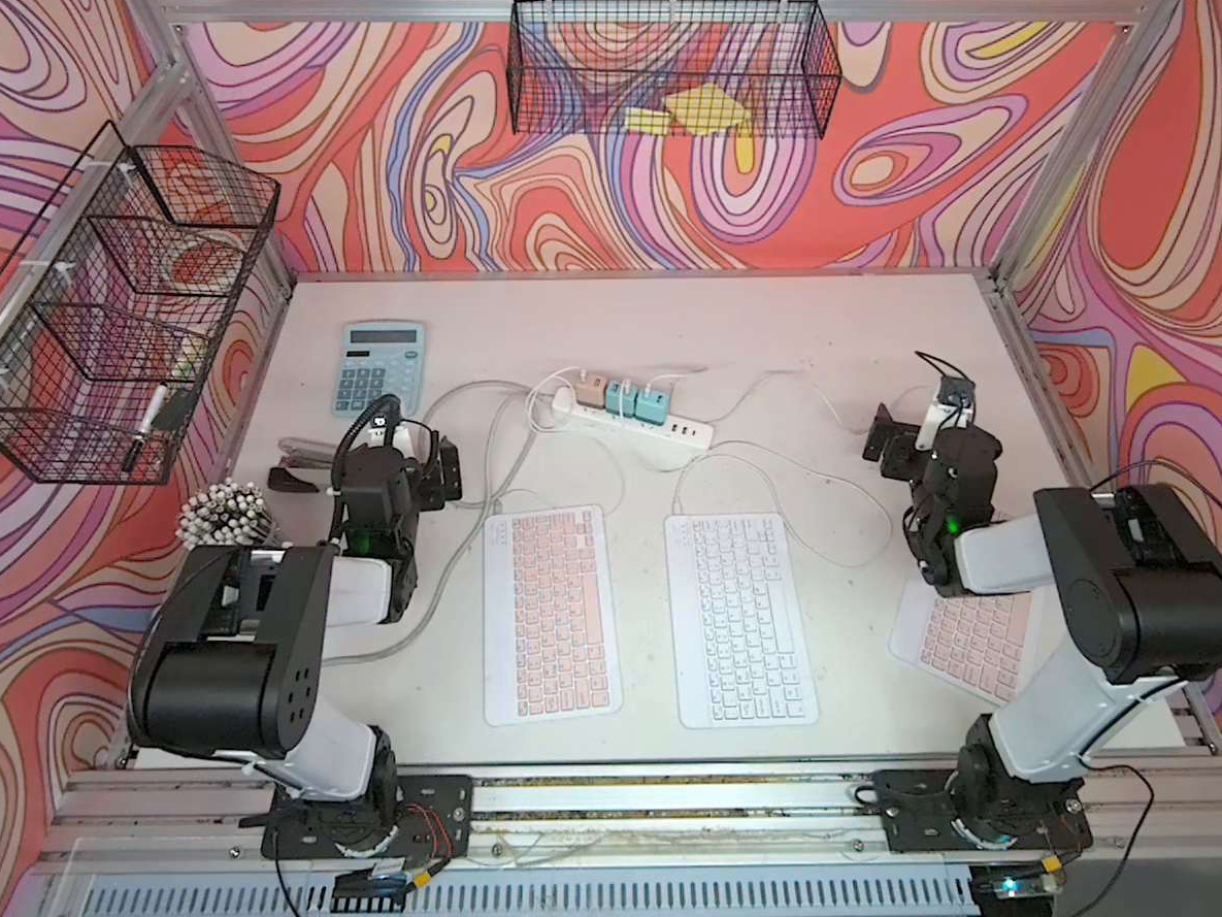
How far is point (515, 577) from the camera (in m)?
0.91
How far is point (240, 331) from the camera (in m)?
1.16
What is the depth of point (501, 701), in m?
0.82
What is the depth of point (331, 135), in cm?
107.3
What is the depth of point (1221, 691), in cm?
84.3
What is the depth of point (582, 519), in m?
0.95
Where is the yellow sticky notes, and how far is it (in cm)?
(707, 107), 92.6 cm
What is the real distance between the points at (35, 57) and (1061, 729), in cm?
108.9
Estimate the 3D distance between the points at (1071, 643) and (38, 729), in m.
0.92
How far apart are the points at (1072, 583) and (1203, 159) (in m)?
0.61
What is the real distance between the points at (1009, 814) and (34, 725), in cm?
92.8
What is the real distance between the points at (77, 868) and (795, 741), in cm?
71.7
